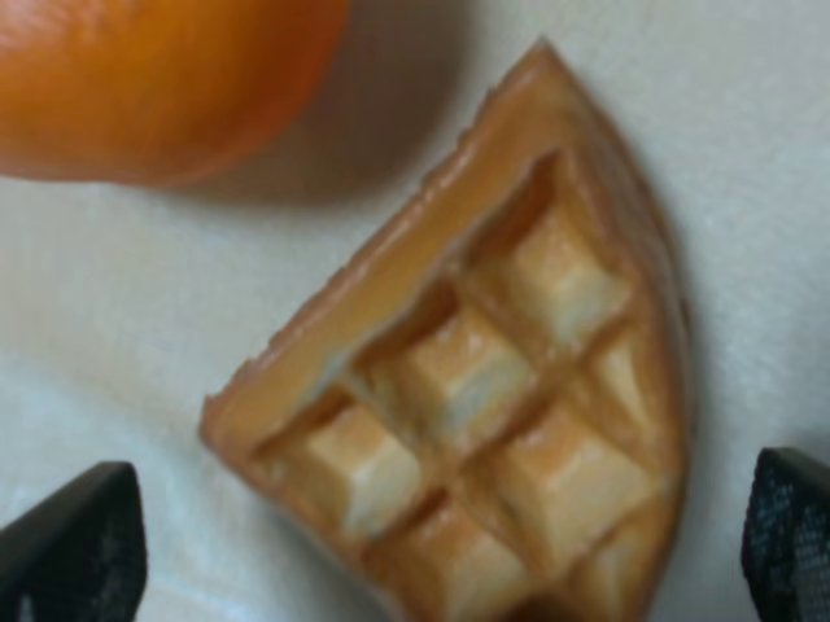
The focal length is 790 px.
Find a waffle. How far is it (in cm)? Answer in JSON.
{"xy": [493, 415], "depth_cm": 11.0}
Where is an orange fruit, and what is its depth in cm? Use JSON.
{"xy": [156, 78], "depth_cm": 9.8}
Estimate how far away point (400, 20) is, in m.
0.13
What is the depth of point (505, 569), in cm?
11.5
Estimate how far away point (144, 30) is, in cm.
9.5
